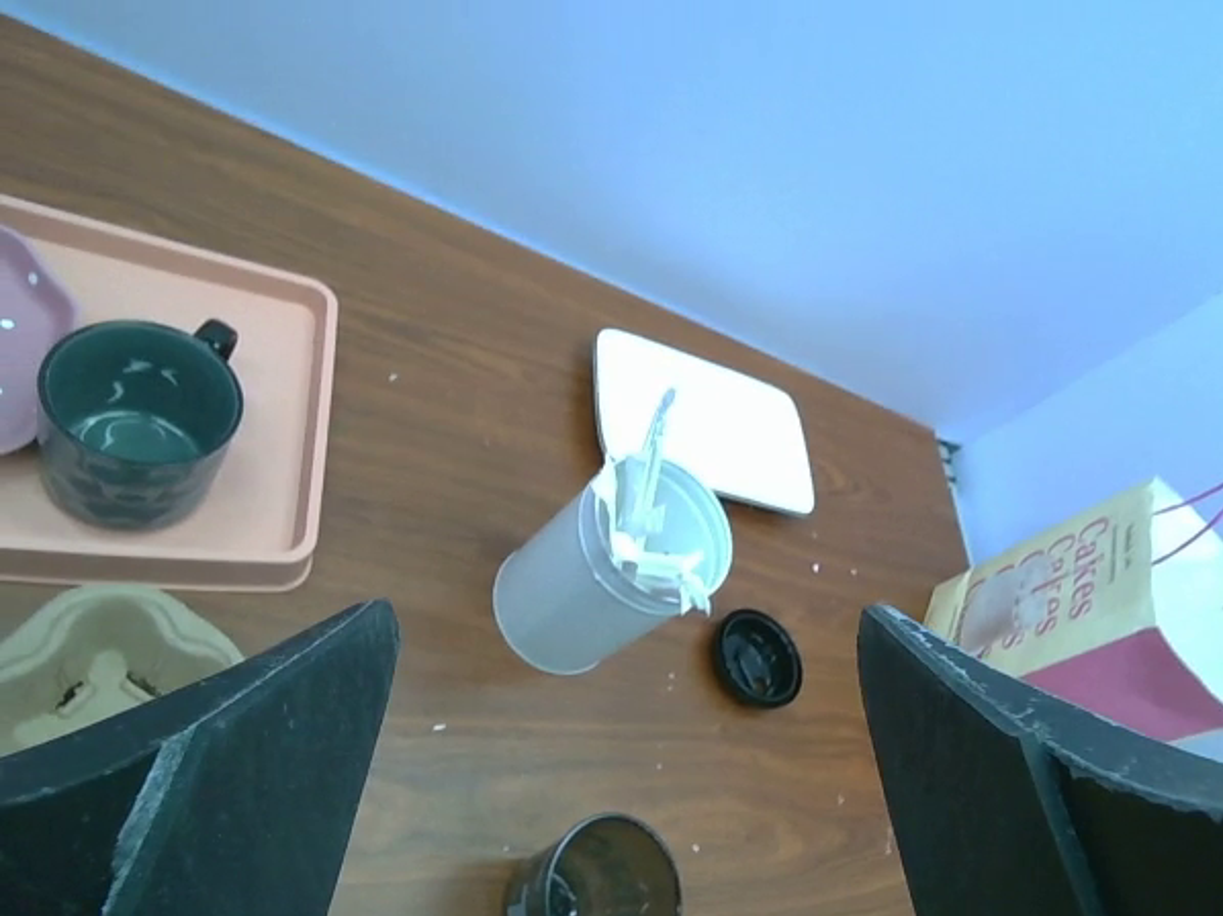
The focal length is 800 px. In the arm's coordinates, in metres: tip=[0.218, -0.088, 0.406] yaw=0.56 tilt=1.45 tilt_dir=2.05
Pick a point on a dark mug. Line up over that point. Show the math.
Dark mug: pixel (133, 420)
Where the gripper would land: (242, 883)
Error right in the picture ≈ -0.127 m
Error up in the picture ≈ 0.226 m
Picture right, in the arm's axes = (cos(yaw), sin(yaw)) = (cos(0.56), sin(0.56)) = (0.847, 0.531)
Picture up, in the arm's axes = (-sin(yaw), cos(yaw)) = (-0.531, 0.847)
Move = error right · picture right + error up · picture up = -0.127 · (0.847, 0.531) + 0.226 · (-0.531, 0.847) = (-0.228, 0.124) m
Target = tip + move = (0.218, -0.088) + (-0.228, 0.124) = (-0.010, 0.036) m
Distance to move = √((-0.228)² + 0.124²) = 0.260 m
Lined up before the move (within 0.02 m)? 0.260 ≥ 0.02, so no
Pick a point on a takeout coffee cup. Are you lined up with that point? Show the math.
Takeout coffee cup: pixel (598, 900)
Where the gripper would land: (242, 883)
Error right in the picture ≈ 0.206 m
Error up in the picture ≈ 0.002 m
Picture right, in the arm's axes = (cos(yaw), sin(yaw)) = (cos(0.56), sin(0.56)) = (0.847, 0.531)
Picture up, in the arm's axes = (-sin(yaw), cos(yaw)) = (-0.531, 0.847)
Move = error right · picture right + error up · picture up = 0.206 · (0.847, 0.531) + 0.002 · (-0.531, 0.847) = (0.173, 0.111) m
Target = tip + move = (0.218, -0.088) + (0.173, 0.111) = (0.391, 0.023) m
Distance to move = √(0.173² + 0.111²) = 0.206 m
Lined up (within 0.02 m)? 0.206 ≥ 0.02, so no
